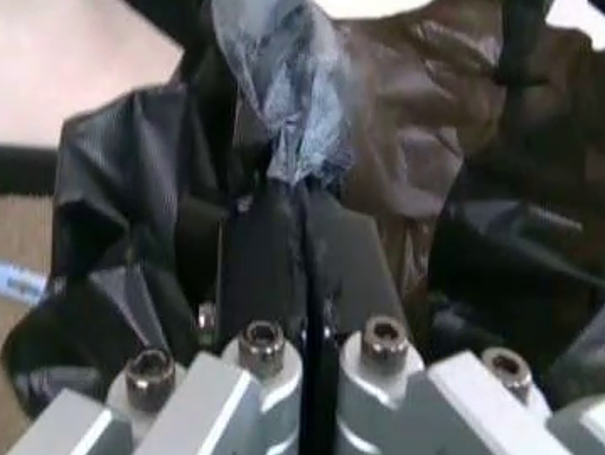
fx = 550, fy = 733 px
Seen from the camera, point <5, 59> lies at a depth of 45.2 centimetres.
The picture puts point <32, 122> at a depth of 50.8 centimetres.
The z-distance from the camera to point <36, 135> is 52.0 centimetres.
